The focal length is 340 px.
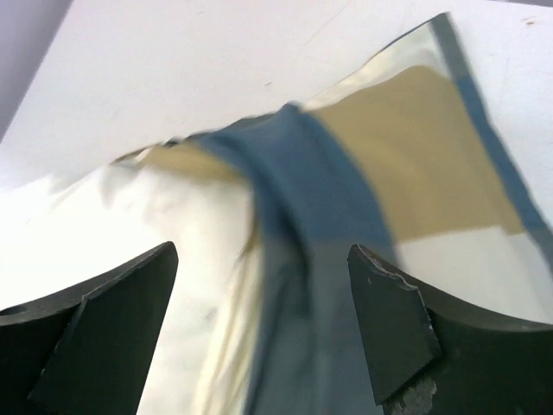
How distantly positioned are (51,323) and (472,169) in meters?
0.372

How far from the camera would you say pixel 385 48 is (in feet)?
1.341

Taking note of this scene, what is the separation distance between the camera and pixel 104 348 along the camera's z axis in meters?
0.087

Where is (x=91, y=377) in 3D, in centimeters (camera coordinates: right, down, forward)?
(-4.5, 4.0, 8.1)

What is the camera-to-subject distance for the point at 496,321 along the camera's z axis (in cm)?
6.8

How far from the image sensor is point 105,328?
88 millimetres

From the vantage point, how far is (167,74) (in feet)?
1.737

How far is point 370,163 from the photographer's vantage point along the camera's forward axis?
0.339 metres

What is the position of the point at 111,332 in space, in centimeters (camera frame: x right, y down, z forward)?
(-4.5, 3.2, 9.1)

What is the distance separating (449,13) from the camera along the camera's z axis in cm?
39.0

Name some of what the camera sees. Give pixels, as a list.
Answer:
- pillowcase (337, 199)

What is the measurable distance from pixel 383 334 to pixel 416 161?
0.278 m

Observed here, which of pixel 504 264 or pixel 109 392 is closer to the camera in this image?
pixel 109 392

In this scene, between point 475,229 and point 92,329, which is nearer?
point 92,329

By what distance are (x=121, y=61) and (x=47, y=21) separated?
0.259m

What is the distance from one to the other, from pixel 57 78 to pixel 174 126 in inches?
12.39

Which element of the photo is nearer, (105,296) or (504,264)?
(105,296)

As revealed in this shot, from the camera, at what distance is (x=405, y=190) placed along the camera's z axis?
33.4 cm
